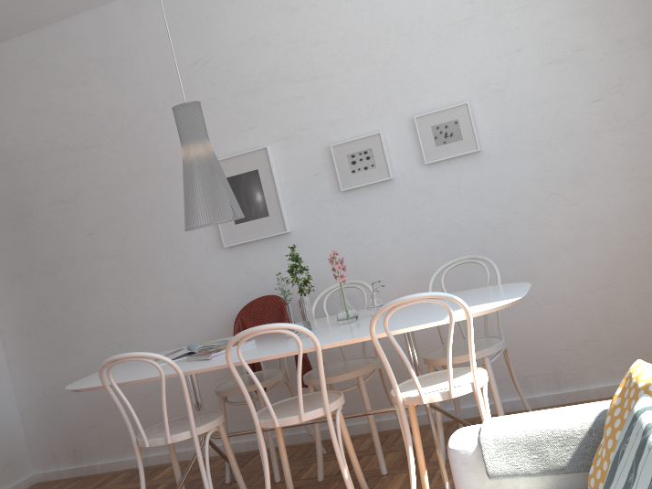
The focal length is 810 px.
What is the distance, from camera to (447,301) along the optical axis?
3722 millimetres

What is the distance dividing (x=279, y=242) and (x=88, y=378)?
4.47 ft

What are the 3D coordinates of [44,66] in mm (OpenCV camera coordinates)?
(-1821, -1152, 5247)

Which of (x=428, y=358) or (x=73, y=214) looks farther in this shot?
(x=73, y=214)

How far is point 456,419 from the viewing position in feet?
12.6

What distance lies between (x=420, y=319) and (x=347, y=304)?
540mm

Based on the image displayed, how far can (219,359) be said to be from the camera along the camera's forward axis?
11.9ft

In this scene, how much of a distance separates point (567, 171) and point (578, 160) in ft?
0.26

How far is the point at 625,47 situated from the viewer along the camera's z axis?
13.5 ft

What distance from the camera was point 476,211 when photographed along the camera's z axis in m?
4.45

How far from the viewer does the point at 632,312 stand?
4.24 metres

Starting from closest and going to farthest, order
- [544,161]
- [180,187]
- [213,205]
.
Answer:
[213,205]
[544,161]
[180,187]

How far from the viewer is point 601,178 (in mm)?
4219

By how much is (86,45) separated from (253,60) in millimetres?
1157

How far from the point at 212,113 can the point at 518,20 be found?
1864 mm

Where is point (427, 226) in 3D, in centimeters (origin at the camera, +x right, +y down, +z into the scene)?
(57, -10, 454)

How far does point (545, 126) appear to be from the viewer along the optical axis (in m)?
4.28

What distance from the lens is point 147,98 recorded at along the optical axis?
5.03m

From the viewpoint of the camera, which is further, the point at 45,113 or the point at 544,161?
the point at 45,113

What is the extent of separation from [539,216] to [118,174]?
8.57 feet

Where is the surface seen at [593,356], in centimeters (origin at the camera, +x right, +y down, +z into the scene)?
(143, 60, 432)

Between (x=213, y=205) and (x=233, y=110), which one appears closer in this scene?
(x=213, y=205)

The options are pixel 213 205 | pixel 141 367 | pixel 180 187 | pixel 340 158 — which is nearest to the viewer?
pixel 213 205
